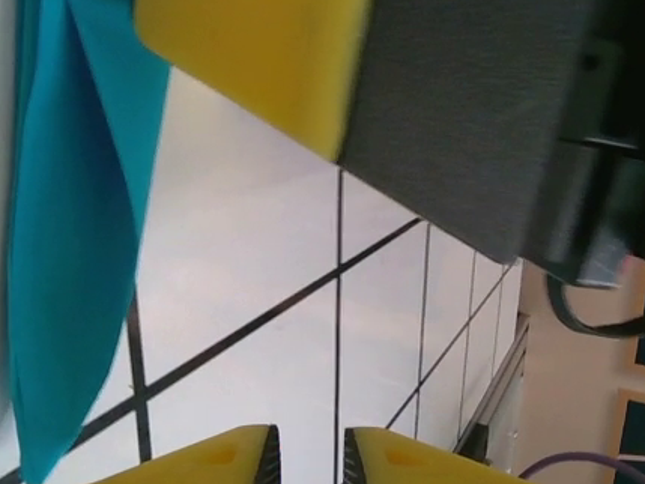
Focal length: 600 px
**What is the depth value of pixel (542,80)?**
83 mm, roughly.

**How far does pixel (197,152) lie from the point of view of this shot?**
Looks like 143 mm.

**Figure out the depth difference between pixel (57,444) and the closer pixel (420,122)**
It's 30 mm farther away.

**What's the distance from my viewpoint to pixel (630,396)?**
Roughly 646 mm.

**70 mm — is pixel (170,176) closer than that to the camera?**
Nope

